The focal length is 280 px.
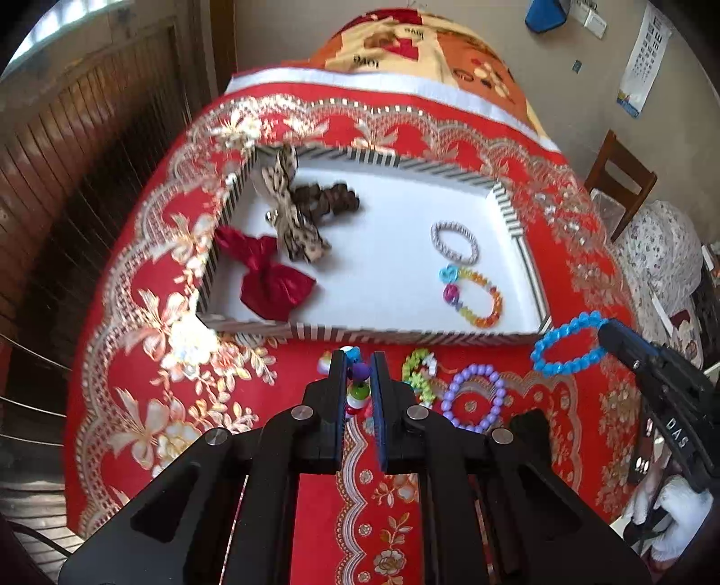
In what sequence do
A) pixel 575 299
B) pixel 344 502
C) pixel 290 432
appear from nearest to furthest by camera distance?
pixel 290 432 → pixel 344 502 → pixel 575 299

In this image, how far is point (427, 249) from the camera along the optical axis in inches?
11.56

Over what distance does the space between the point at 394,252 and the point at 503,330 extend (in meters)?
0.142

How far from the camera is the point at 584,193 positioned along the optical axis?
0.423 meters

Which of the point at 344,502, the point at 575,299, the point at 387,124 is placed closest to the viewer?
the point at 344,502

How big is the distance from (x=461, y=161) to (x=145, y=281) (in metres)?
0.473

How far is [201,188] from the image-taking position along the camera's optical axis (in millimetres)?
297

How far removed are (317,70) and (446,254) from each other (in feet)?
1.333

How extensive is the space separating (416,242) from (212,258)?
0.685 feet

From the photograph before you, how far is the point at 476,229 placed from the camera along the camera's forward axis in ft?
1.060

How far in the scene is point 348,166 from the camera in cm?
32.5

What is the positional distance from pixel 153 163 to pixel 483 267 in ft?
2.104

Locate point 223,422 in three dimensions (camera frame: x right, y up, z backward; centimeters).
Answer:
(-10.8, -10.4, -19.0)

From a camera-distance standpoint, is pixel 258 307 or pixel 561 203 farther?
pixel 561 203

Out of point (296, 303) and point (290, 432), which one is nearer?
point (290, 432)

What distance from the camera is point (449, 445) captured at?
0.064 metres

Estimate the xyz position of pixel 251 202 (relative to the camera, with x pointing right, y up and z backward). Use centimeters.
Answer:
(-11.7, 10.3, -28.3)

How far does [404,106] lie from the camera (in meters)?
0.385

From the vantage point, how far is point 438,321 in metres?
0.255

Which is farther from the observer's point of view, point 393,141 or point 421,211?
point 393,141

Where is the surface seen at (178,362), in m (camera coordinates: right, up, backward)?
(-0.157, -0.060, -0.204)

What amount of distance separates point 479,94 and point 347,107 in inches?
11.03

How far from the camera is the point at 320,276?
10.22 inches
